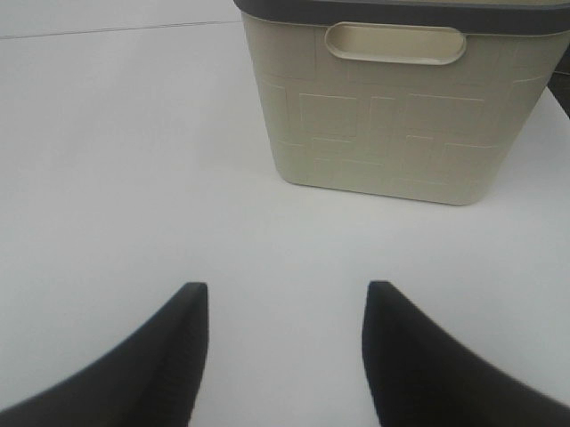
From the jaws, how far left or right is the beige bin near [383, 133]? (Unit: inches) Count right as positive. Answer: 3.5
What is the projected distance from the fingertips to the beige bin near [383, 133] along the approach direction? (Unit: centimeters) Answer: 27.3
